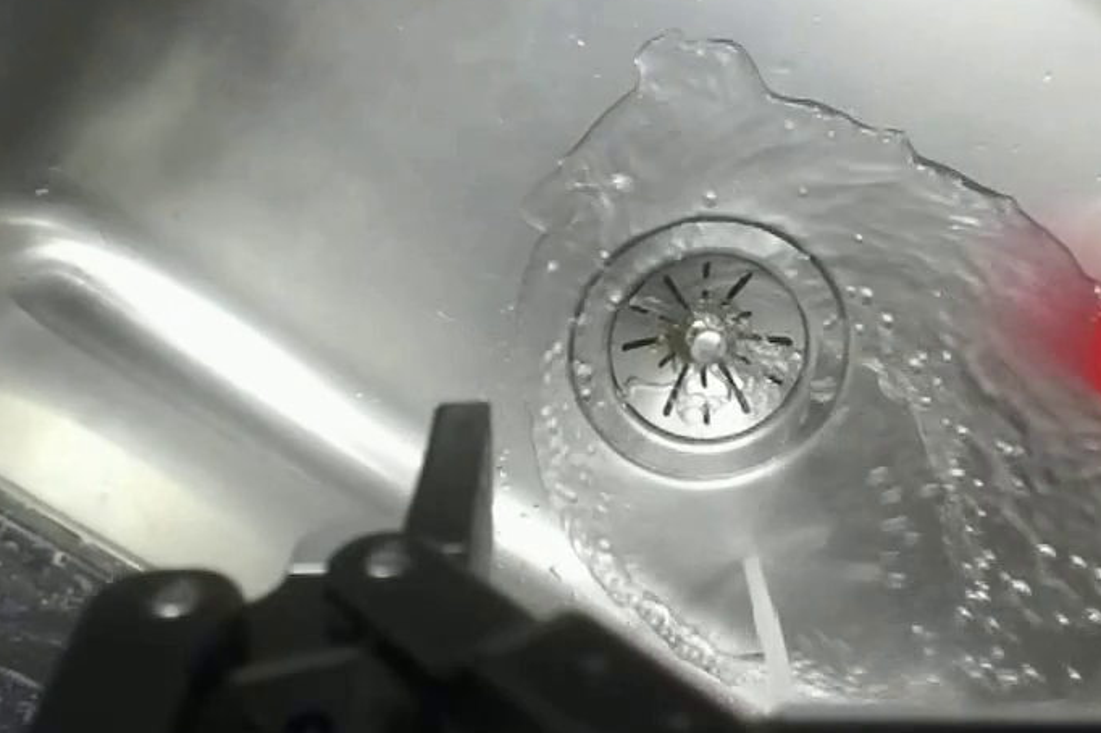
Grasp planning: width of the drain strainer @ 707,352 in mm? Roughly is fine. 110 mm.
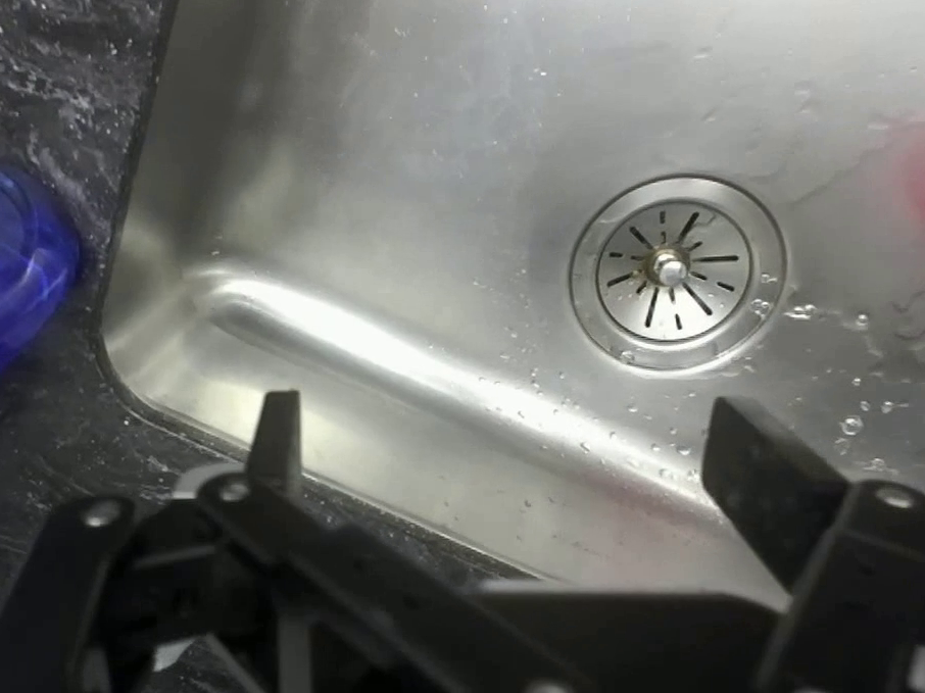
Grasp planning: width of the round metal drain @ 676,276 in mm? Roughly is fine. 112 mm.
